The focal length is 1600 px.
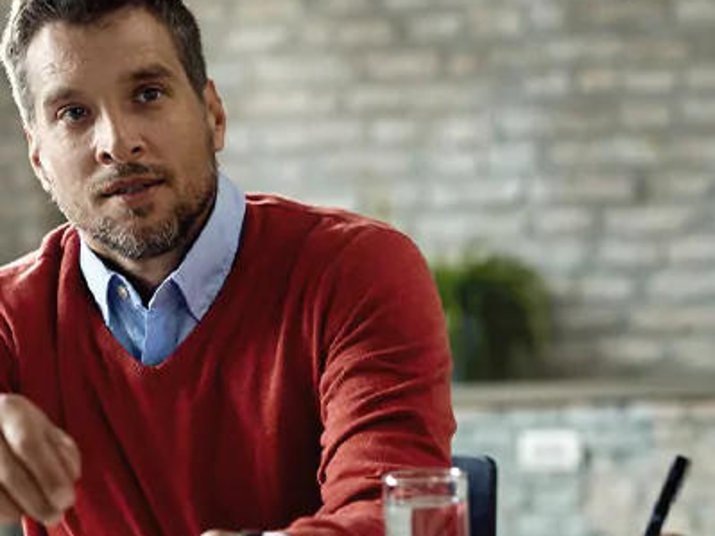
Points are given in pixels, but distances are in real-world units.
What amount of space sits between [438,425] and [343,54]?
2546 mm

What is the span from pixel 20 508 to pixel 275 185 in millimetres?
2833

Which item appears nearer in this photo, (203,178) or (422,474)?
(422,474)

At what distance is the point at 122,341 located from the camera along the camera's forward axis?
178 cm

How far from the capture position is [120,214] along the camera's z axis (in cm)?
178

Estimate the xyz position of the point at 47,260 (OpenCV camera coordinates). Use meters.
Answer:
(-0.36, -0.01, 1.88)

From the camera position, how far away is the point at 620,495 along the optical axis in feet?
12.4

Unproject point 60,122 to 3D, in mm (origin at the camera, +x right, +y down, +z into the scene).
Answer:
(-335, -163, 1824)

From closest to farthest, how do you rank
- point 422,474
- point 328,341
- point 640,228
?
1. point 422,474
2. point 328,341
3. point 640,228

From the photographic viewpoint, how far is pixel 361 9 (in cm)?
406

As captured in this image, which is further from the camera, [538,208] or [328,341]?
[538,208]

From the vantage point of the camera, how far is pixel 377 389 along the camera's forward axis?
1.61 m

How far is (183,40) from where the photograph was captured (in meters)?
1.86

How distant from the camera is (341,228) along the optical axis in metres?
1.79

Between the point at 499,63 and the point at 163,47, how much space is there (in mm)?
2285

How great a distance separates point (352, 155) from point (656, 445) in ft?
3.47

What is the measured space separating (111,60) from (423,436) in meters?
0.56

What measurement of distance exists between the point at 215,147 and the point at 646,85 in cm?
224

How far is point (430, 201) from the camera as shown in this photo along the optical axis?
159 inches

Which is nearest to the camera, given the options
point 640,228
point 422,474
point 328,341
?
point 422,474

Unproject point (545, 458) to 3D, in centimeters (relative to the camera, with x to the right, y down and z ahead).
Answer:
(45, 45, 380)

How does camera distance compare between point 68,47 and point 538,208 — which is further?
point 538,208

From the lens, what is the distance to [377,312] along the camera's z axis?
168 centimetres
